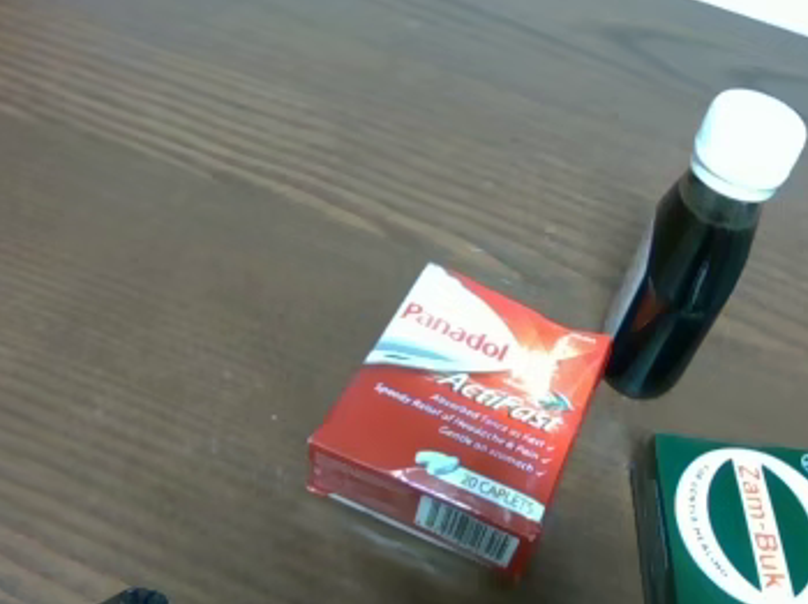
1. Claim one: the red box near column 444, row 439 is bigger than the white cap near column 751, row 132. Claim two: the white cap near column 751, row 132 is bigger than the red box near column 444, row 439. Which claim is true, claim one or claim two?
claim one
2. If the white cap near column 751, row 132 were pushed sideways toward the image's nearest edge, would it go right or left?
right
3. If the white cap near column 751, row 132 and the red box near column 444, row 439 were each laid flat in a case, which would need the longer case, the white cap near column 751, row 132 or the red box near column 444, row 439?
the red box
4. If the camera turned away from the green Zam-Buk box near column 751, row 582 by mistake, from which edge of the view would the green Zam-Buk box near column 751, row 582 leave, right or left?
right
